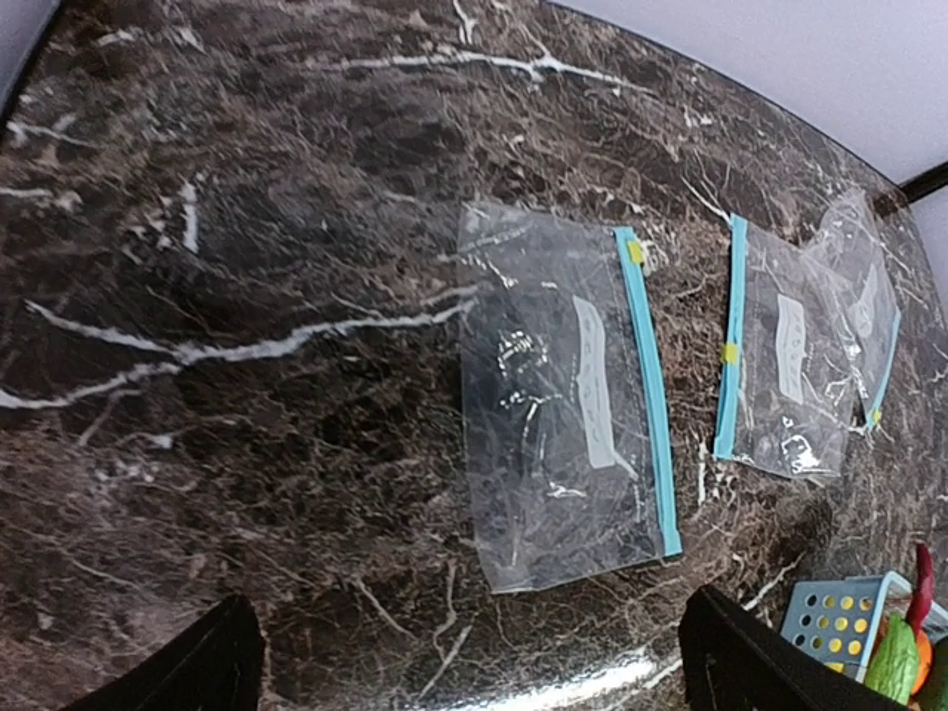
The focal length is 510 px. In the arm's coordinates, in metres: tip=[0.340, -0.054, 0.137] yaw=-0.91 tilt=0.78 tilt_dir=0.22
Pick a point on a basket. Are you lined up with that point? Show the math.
Basket: at (834, 615)
Where the gripper would land if lowered vertically: (357, 556)
Error right in the image: about 0.290 m
Error up in the image: about -0.075 m
Image right, in the arm's axes = (cos(yaw), sin(yaw)) = (cos(-0.91), sin(-0.91)) = (0.614, -0.790)
Image up, in the arm's axes = (-sin(yaw), cos(yaw)) = (0.790, 0.614)
Move = error right * image right + error up * image up = 0.290 * (0.614, -0.790) + (-0.075) * (0.790, 0.614) = (0.119, -0.275) m
Goal = tip + move = (0.340, -0.054) + (0.119, -0.275) = (0.459, -0.329) m
Distance to move = sqrt(0.119^2 + (-0.275)^2) = 0.300 m
Lined up (within 0.02 m)? 0.300 >= 0.02, so no
